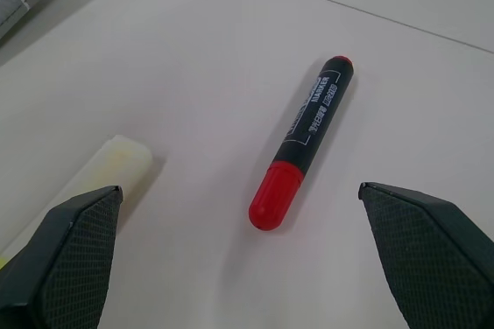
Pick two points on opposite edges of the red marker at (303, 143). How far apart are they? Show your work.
Real size ≈ 1.8 cm
Edge pixels: (286, 135), (317, 150)
Size in the image = √((317 − 286)² + (150 − 135)²) = 34 px
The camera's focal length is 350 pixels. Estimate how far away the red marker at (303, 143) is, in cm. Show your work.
Depth = focal length × real size / size in the image = 350 × 1.8 / 34 = 18.5 cm
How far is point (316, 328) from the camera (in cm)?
13.9
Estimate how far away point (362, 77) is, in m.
0.222
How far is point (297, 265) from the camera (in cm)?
15.5
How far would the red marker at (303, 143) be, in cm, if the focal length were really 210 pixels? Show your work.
Depth = focal length × real size / size in the image = 210 × 1.8 / 34 = 11.1 cm
